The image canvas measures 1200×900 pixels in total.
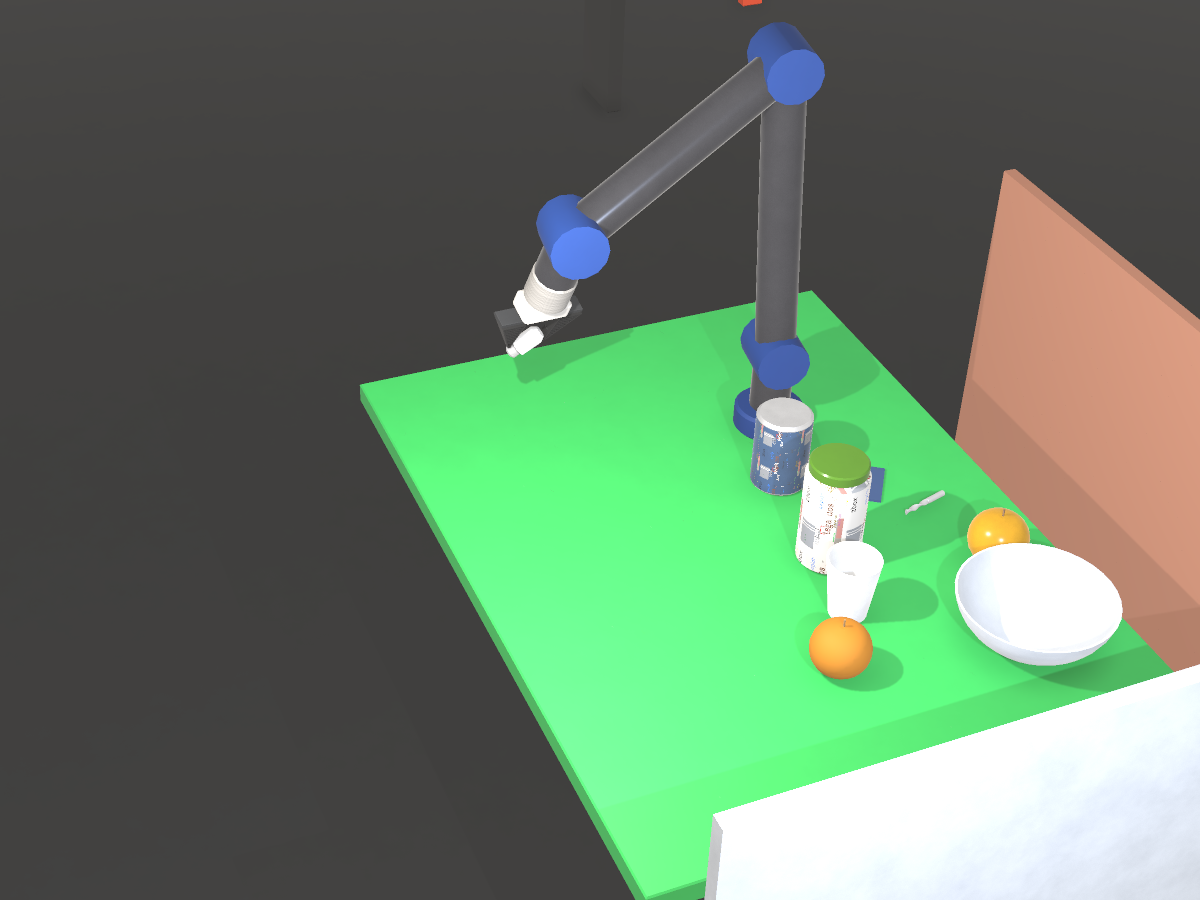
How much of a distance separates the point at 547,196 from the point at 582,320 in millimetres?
559

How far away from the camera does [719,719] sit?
82.57 inches

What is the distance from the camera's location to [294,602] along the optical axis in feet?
10.975

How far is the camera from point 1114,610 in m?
2.191

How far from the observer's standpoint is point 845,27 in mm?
5408

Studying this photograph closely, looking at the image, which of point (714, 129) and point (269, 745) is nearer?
point (714, 129)

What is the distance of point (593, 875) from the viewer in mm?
2867

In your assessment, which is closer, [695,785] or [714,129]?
[695,785]

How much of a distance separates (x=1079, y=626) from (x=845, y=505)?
314 millimetres

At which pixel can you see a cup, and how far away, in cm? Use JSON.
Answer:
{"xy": [852, 578], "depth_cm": 217.6}

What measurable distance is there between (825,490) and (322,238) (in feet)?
7.843

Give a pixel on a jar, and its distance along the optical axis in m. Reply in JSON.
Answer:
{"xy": [832, 502], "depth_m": 2.229}

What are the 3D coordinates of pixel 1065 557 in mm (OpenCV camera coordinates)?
(563, 130, 2257)

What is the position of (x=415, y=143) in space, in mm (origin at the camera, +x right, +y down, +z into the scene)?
(-470, -781, 4754)

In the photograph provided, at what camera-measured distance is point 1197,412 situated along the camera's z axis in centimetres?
255.9

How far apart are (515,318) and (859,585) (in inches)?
20.97

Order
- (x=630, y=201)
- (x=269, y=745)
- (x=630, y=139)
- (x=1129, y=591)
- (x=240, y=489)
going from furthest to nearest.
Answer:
(x=630, y=139)
(x=240, y=489)
(x=269, y=745)
(x=1129, y=591)
(x=630, y=201)

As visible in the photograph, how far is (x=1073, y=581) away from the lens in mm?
2254

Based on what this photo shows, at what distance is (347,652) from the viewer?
10.650ft
